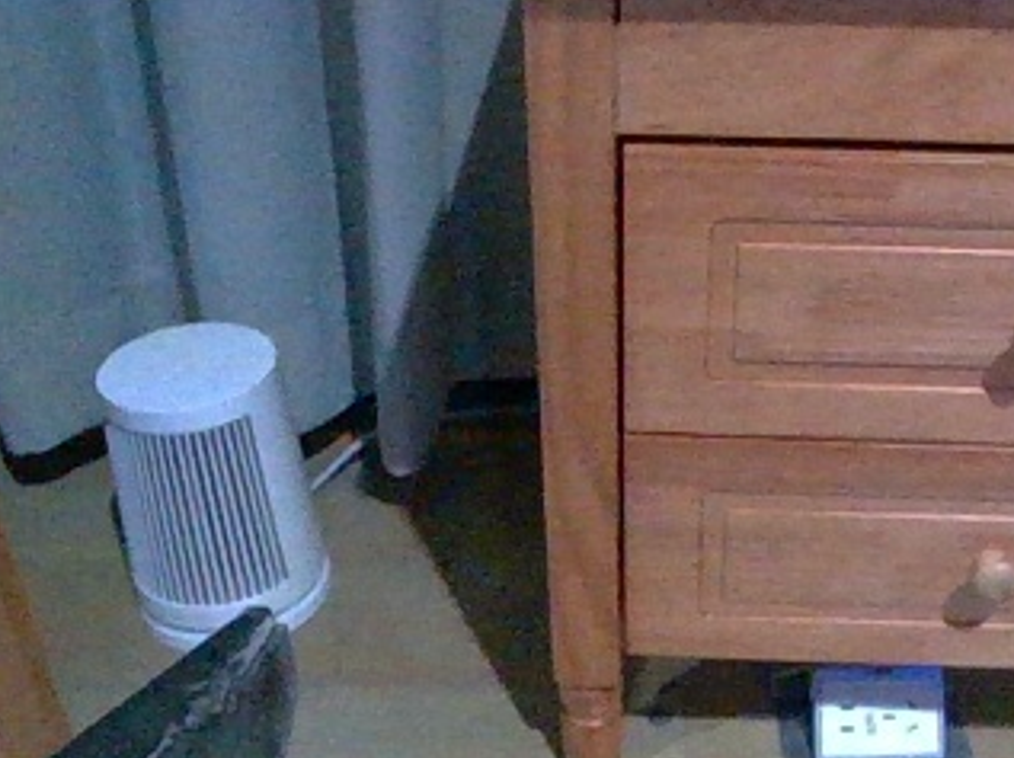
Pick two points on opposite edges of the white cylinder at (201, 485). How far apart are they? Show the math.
Real size: about 11.6 cm
Edge pixels: (118, 505), (302, 461)
Size in the image = sqrt((302 - 118)^2 + (505 - 461)^2) = 189 px
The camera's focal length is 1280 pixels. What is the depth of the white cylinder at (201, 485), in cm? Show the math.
Depth = focal length * real size / size in the image = 1280 * 11.6 / 189 = 78.6 cm
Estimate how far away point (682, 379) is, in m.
0.594
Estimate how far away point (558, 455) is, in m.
0.623
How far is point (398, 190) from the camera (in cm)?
83.1
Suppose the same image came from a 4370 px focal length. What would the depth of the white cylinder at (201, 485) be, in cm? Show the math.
Depth = focal length * real size / size in the image = 4370 * 11.6 / 189 = 268.2 cm
